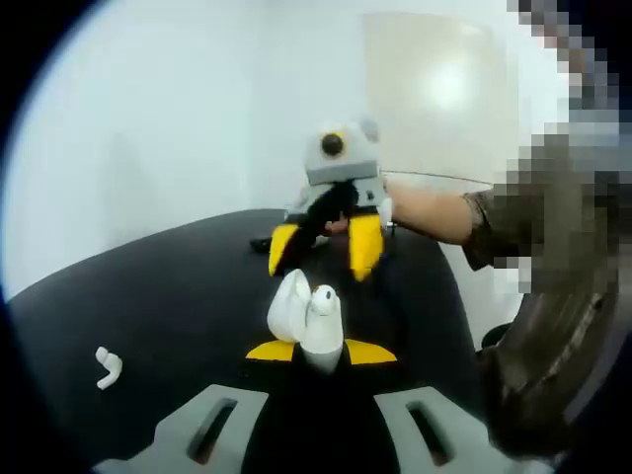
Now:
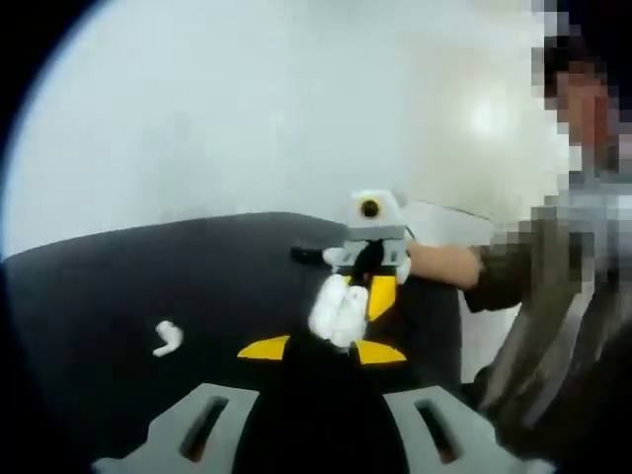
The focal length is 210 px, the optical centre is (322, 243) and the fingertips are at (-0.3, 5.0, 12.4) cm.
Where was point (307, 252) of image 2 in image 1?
[266, 241]
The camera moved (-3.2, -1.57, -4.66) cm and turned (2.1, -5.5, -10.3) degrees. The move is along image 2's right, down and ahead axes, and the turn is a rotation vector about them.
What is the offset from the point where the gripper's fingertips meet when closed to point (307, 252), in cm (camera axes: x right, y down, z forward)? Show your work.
Match in image 1: (266, 241)
Lens distortion: too large to triangulate
Depth by eye ≈ 37.0 cm
Right of the camera = (x − centre x) × depth / focal length = (307 − 322) × 37.0 / 210 = -2.6 cm
Down from the camera = (y − centre y) × depth / focal length = (252 − 243) × 37.0 / 210 = 1.6 cm
From the fingertips = (right, down, depth) − fingertips = (-2.6, 1.6, 37.0) − (-0.3, 5.0, 12.4) = (-2.3, -3.4, 24.6) cm
If I closed now, would that point be between the fingertips? no
